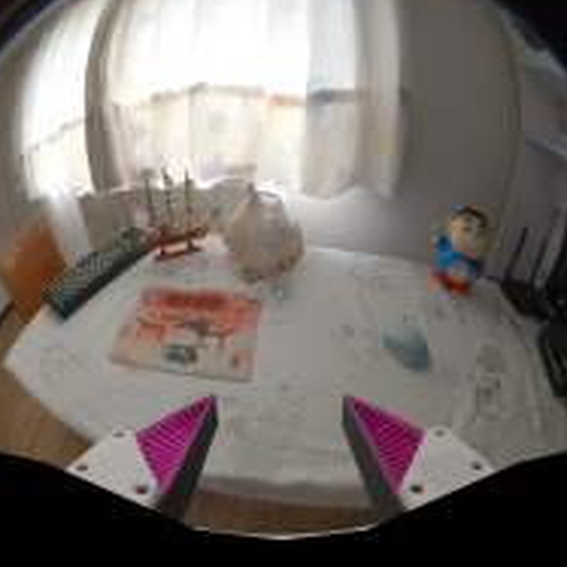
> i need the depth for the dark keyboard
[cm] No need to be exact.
53 centimeters, roughly.
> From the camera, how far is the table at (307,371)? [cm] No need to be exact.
40 centimeters.
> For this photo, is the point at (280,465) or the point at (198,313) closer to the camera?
That's the point at (280,465).
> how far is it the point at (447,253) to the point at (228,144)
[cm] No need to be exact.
roughly 73 centimeters
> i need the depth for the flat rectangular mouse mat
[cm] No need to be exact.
Looks like 44 centimeters.
